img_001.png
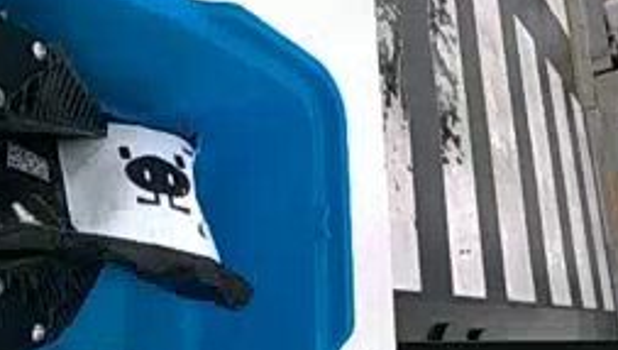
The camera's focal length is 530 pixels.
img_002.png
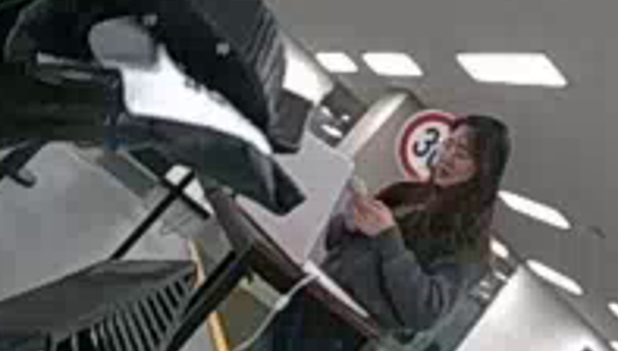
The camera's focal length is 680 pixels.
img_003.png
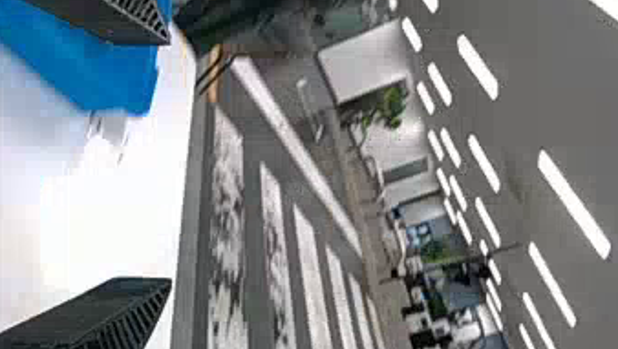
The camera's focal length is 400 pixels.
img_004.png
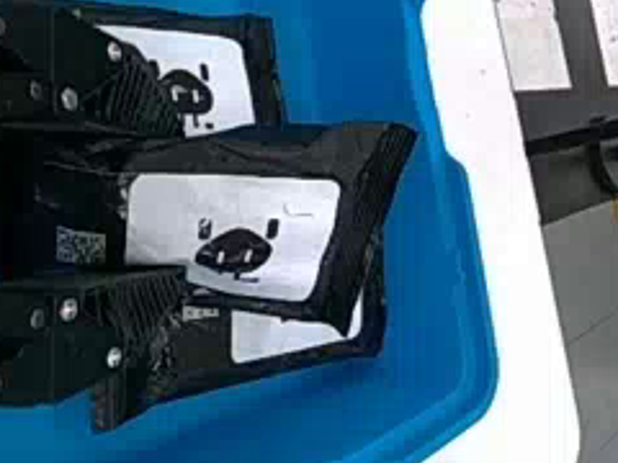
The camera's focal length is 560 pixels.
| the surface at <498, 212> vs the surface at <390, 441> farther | the surface at <498, 212> |
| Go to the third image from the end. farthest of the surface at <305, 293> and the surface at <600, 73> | the surface at <600, 73> |
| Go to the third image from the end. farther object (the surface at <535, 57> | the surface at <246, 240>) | the surface at <535, 57> |
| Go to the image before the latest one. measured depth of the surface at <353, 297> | 5.124 meters |
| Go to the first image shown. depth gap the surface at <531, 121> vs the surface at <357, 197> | 3.664 meters |
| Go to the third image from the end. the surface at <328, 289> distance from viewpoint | 1.529 meters |
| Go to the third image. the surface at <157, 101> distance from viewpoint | 0.689 meters |
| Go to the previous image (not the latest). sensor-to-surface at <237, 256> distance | 2.492 meters |
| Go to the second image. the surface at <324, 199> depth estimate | 1.491 meters |
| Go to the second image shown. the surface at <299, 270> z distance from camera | 1.461 meters |
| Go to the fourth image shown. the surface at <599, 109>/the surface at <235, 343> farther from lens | the surface at <599, 109> |
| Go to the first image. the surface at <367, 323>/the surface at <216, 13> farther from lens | the surface at <367, 323> |
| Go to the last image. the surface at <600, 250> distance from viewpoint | 1.934 meters |
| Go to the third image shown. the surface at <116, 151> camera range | 0.542 meters |
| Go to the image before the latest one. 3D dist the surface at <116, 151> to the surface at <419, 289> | 7.293 meters |
